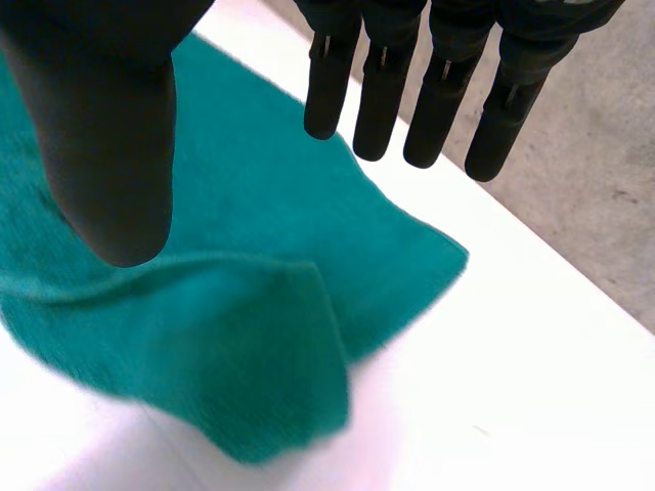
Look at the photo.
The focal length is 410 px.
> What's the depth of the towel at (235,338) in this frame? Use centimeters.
~23 cm.
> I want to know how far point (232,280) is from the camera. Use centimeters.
~25 cm.
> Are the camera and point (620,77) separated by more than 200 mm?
Yes.
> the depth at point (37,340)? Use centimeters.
~19 cm.
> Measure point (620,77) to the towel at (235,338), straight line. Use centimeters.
~53 cm.
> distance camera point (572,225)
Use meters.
~0.55 m.
